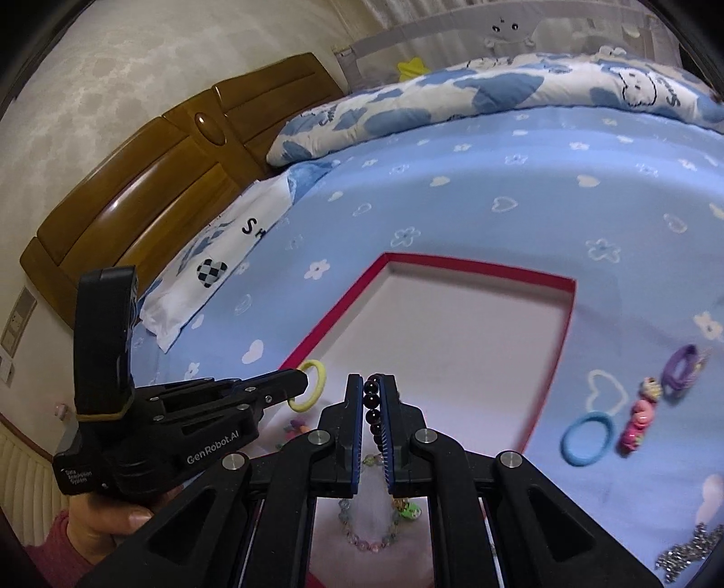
**How far away from the viewer does the spot at pixel [447, 318] sit?**
24.5cm.

**Where along the depth axis is the spot at pixel [474, 365], counting from the camera?**
20.2cm.

**closer to camera: the spot at pixel [279, 195] or the spot at pixel [558, 175]?**
The spot at pixel [558, 175].

**What's the distance to the spot at pixel [507, 271] from the camera position?**
22.1cm.

